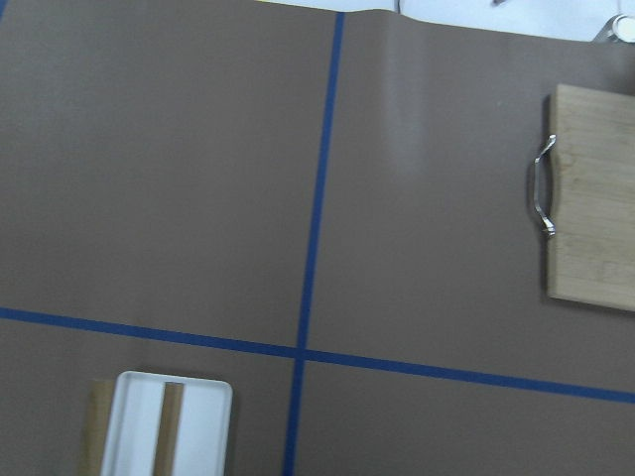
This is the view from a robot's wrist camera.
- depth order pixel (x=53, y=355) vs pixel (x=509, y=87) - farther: pixel (x=509, y=87)
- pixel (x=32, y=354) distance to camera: 444 millimeters
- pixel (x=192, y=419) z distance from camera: 429 millimeters
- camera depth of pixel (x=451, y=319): 458 millimeters
